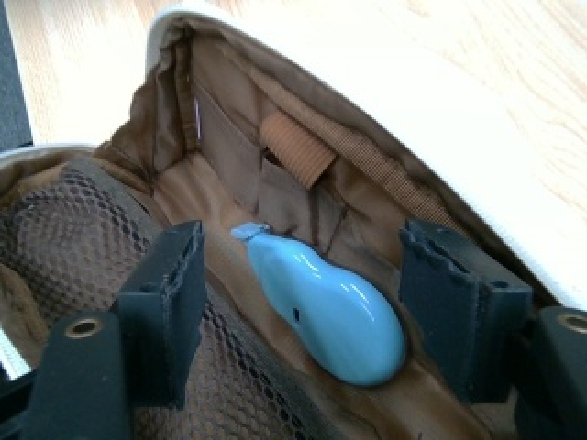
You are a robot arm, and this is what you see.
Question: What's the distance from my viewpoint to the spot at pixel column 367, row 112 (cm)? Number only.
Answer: 10.1

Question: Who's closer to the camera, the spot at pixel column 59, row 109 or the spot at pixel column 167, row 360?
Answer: spot at pixel column 167, row 360

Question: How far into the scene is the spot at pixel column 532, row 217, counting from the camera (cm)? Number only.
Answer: 21.3

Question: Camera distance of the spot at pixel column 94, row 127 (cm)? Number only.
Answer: 22.7

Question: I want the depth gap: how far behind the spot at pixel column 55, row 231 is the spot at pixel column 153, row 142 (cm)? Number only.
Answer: 4.7

